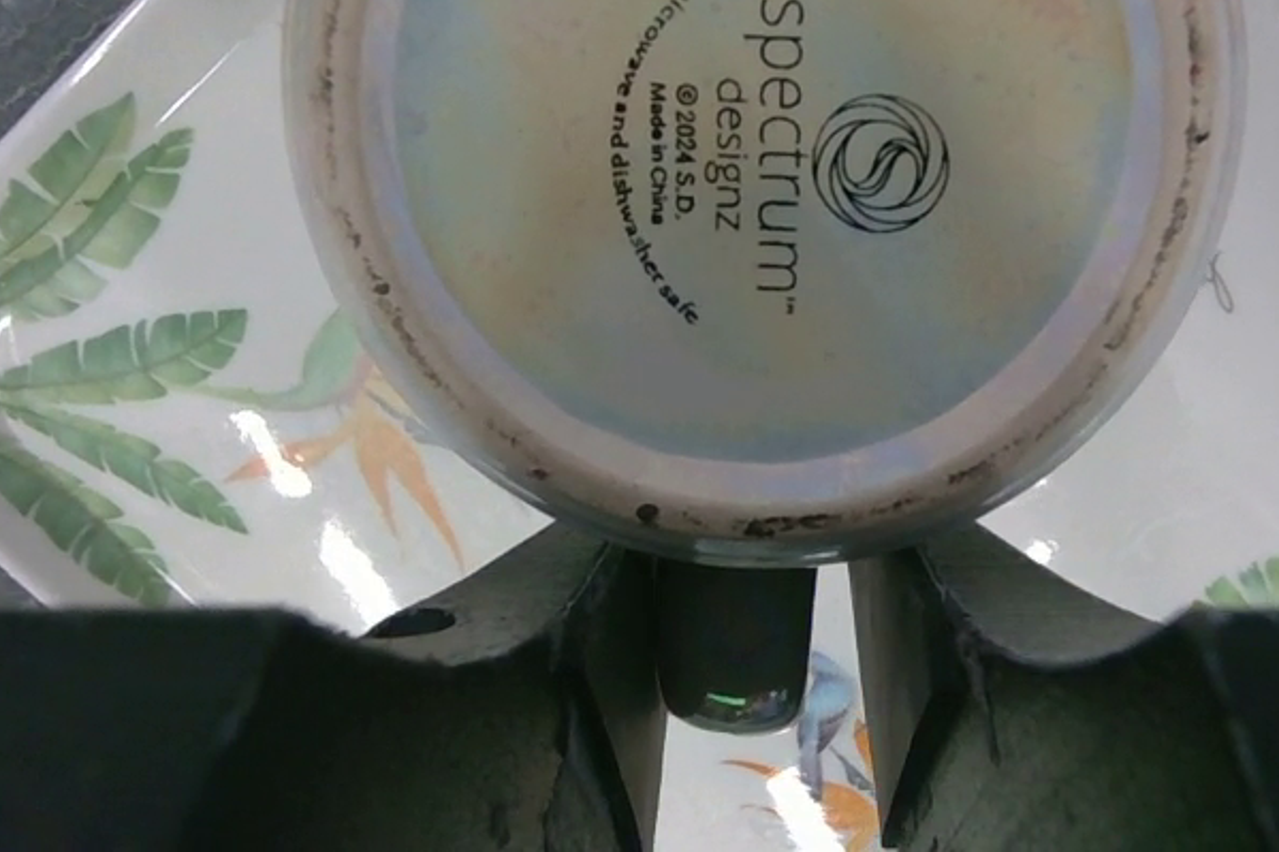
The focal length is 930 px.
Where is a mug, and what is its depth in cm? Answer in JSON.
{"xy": [763, 95], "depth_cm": 8.3}
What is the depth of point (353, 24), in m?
0.08
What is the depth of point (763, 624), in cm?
10.8
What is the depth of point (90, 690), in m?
0.03
